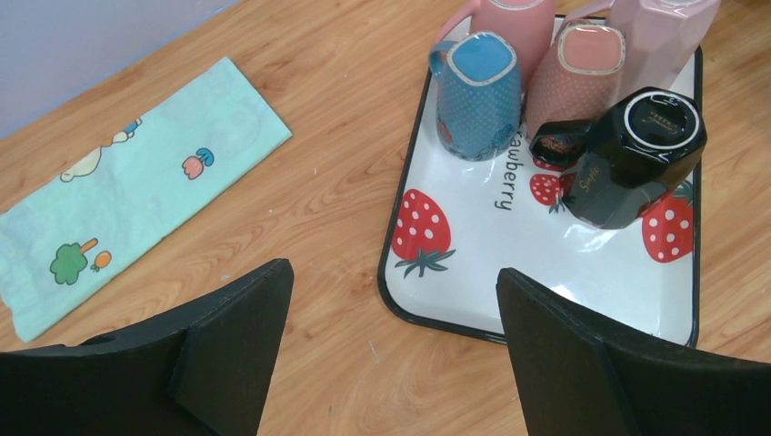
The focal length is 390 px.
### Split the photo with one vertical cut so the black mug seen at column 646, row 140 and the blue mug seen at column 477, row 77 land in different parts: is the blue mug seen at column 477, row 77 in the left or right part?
left

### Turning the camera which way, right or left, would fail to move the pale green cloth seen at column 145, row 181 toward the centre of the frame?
right

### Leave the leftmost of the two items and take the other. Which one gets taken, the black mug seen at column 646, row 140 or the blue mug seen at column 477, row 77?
the black mug

